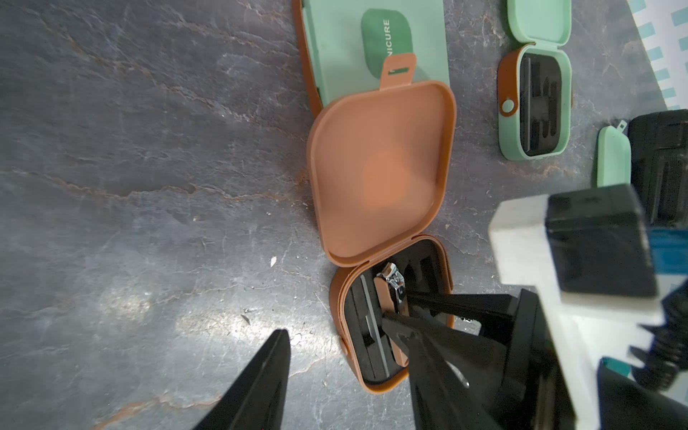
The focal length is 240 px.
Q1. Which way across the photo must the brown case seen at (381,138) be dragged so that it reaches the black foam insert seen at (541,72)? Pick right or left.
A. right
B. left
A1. A

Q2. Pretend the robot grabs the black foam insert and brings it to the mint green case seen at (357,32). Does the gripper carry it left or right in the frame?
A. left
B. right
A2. A

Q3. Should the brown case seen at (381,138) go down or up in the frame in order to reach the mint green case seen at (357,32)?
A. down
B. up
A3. B

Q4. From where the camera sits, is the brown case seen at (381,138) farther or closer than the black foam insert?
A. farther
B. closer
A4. B

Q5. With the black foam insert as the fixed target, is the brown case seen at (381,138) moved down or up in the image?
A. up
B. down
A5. A

